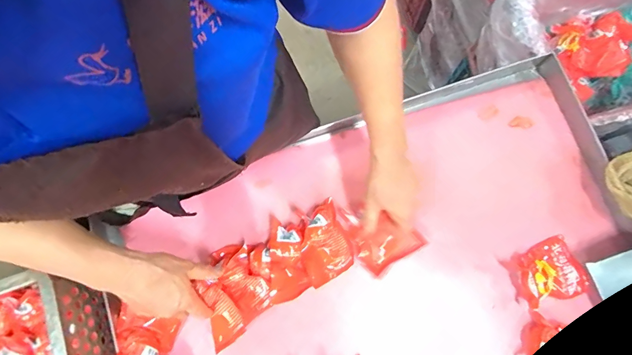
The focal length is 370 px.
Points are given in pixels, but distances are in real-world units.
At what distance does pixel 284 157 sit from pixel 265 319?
267 millimetres

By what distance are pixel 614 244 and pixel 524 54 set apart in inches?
14.12

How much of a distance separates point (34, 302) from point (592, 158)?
899 mm

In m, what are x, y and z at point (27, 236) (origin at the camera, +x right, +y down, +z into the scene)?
(-0.294, 0.060, 0.380)

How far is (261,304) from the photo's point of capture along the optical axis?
22.01 inches

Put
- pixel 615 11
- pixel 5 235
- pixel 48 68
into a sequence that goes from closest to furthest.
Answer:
pixel 48 68 < pixel 5 235 < pixel 615 11

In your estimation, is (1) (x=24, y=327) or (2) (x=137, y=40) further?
(1) (x=24, y=327)

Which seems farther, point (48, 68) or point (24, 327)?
point (24, 327)

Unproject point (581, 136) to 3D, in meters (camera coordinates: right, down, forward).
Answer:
(0.430, -0.067, 0.605)

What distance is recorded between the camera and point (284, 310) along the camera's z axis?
600 mm

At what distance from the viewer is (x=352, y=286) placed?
0.62 metres

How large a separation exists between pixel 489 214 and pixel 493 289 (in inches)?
4.67

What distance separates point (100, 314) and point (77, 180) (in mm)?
453

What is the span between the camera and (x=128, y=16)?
16.6 cm

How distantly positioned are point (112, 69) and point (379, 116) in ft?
1.03

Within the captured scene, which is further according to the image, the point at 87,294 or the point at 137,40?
the point at 87,294

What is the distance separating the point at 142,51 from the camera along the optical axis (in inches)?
7.18

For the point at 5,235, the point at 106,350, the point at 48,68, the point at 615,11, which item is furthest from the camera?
the point at 615,11

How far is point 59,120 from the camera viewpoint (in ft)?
0.65

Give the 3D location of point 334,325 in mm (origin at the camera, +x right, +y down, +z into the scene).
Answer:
(30, 236, 594)

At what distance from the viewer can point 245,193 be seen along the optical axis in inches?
24.43

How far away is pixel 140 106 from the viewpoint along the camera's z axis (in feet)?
0.68

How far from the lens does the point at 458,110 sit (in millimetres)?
651
